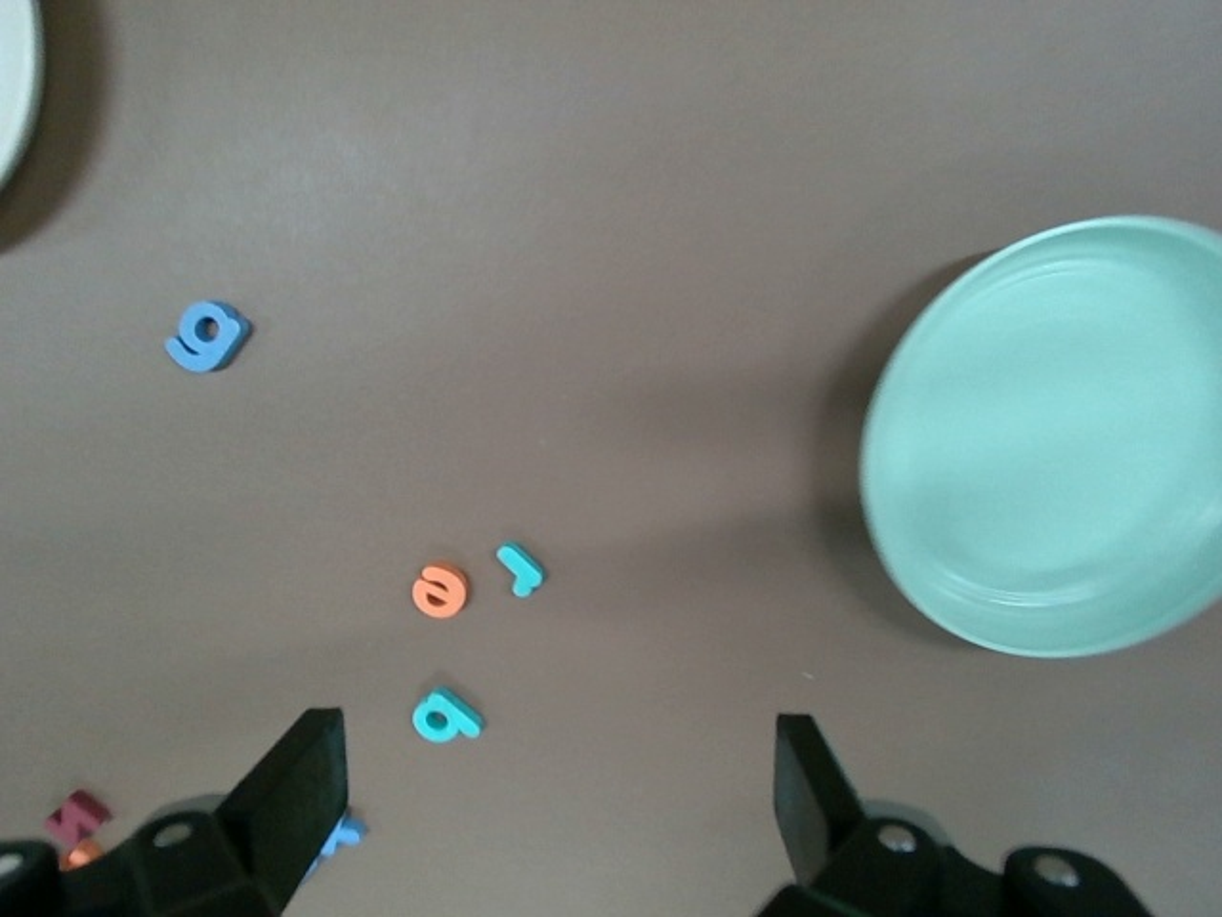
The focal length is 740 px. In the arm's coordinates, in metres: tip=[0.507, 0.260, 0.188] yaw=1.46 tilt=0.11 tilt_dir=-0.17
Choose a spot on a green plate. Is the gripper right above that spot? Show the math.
Green plate: pixel (1041, 447)
Going straight down, the gripper lands at: (591, 497)
Gap right in the picture ≈ 0.212 m
Gap up in the picture ≈ 0.023 m
Picture right, in the arm's axes = (cos(yaw), sin(yaw)) = (cos(1.46), sin(1.46)) = (0.111, 0.994)
Picture up, in the arm's axes = (-sin(yaw), cos(yaw)) = (-0.994, 0.111)
Move = gap right × picture right + gap up × picture up = 0.212 × (0.111, 0.994) + 0.023 × (-0.994, 0.111) = (0.001, 0.213) m
Target = tip + move = (0.507, 0.260) + (0.001, 0.213) = (0.508, 0.473) m
Length of the move = √(0.001² + 0.213²) = 0.213 m
Lined up (within 0.02 m)? 0.213 ≥ 0.02, so no
